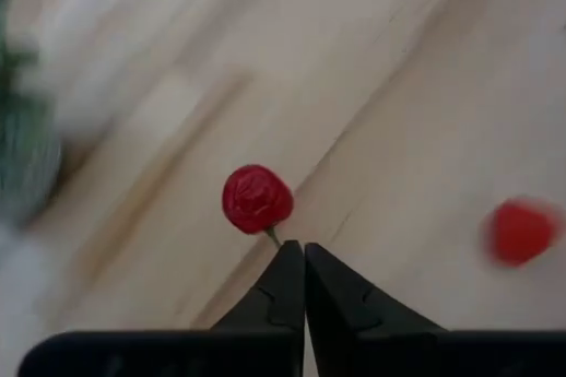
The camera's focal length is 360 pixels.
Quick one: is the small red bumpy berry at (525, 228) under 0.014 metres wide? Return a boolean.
False

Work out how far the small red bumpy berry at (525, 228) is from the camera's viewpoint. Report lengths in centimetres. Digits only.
14.7

